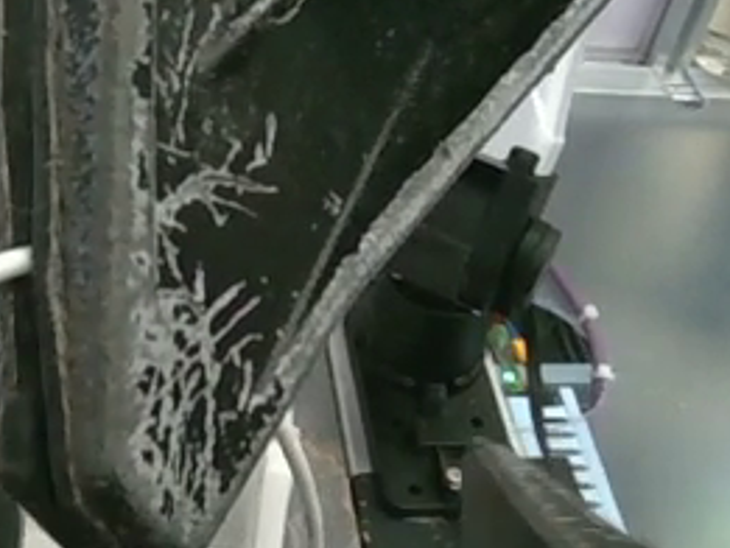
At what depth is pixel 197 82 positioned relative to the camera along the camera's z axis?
0.268 ft

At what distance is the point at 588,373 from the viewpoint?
0.60 m

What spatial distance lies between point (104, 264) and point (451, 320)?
0.46 meters

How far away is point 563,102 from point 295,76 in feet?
1.27

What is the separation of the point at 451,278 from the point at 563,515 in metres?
0.38

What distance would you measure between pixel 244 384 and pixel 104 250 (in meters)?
0.02

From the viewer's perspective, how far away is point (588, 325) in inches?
24.51

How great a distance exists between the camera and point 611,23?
2.757 feet

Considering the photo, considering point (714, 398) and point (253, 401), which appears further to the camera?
point (714, 398)

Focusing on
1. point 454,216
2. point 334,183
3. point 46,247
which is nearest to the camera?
point 46,247

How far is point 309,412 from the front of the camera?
555 mm

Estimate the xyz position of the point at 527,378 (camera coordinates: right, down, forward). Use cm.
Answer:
(8.5, 5.7, 59.5)

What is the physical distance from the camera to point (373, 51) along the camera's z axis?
10.4 cm

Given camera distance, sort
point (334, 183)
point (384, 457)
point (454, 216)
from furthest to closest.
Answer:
point (384, 457)
point (454, 216)
point (334, 183)

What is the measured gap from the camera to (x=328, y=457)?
0.54m

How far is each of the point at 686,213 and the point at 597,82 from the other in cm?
14.5

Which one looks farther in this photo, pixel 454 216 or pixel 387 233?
pixel 454 216

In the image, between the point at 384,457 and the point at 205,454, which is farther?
the point at 384,457

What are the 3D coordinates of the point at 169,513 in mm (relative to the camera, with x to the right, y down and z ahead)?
(-14, 17, 75)

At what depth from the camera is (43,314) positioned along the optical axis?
0.245ft

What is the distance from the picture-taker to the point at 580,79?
2.696 feet

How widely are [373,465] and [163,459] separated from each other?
46.6cm

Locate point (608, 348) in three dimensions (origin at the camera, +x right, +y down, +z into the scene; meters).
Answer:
(0.134, 0.042, 0.626)
